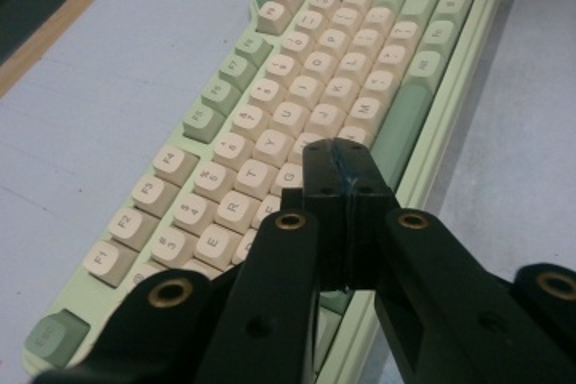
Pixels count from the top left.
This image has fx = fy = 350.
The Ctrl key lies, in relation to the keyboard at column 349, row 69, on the left side of it in the image.
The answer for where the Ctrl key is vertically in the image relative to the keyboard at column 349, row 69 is down.
